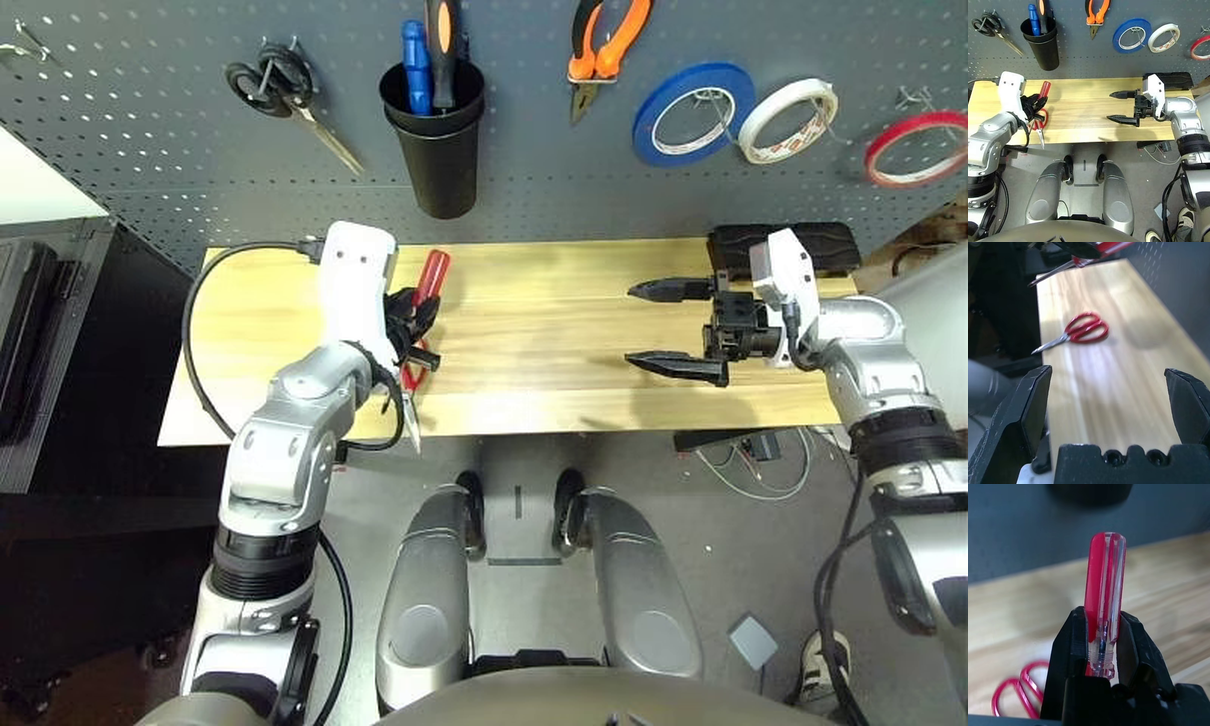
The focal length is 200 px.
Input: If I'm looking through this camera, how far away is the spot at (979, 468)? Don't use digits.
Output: six centimetres
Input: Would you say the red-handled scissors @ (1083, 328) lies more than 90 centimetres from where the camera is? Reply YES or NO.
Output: NO
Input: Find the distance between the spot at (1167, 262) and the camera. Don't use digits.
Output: forty-one centimetres
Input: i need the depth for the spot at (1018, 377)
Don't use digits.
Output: one hundred fifteen centimetres
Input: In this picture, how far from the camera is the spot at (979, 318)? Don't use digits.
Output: one hundred fifty-four centimetres
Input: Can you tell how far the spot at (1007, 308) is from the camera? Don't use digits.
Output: ninety-four centimetres
